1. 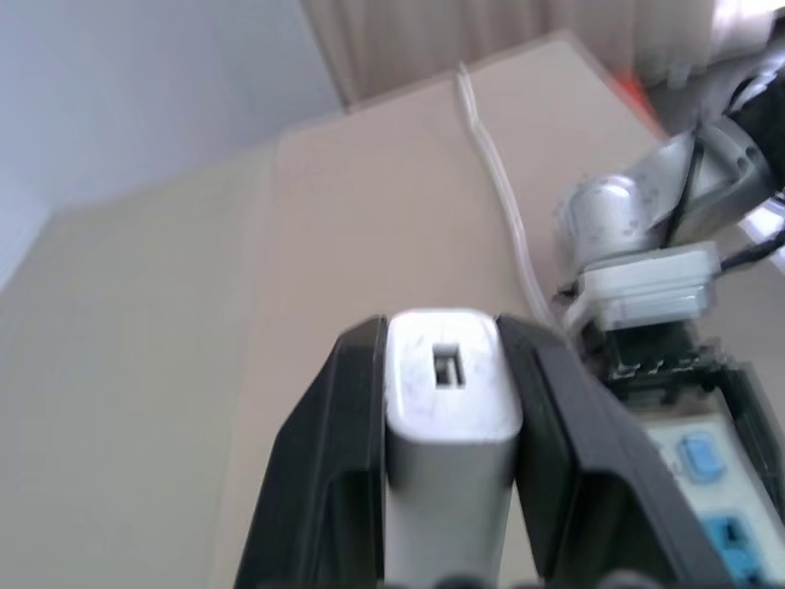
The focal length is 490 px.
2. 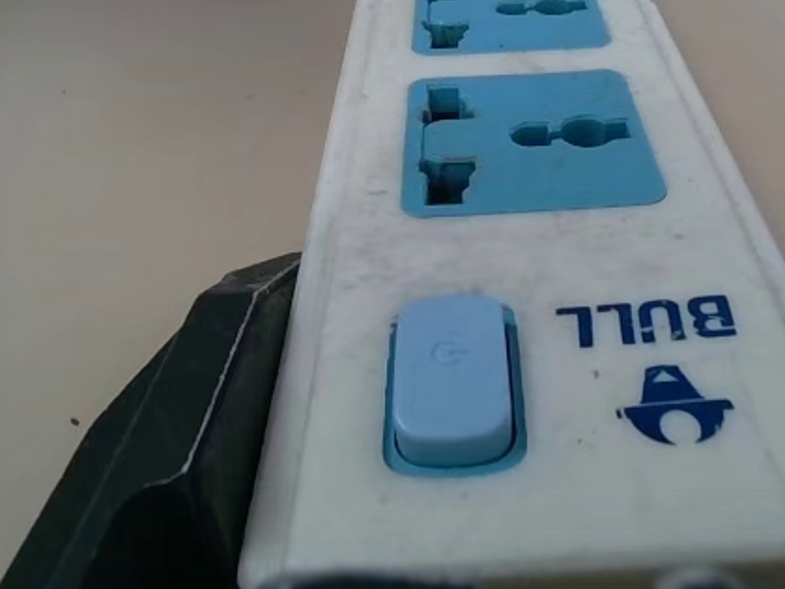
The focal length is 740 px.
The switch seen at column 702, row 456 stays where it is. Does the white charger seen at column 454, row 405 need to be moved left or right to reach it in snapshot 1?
right

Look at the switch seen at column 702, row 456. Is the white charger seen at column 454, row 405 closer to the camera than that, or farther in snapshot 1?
closer

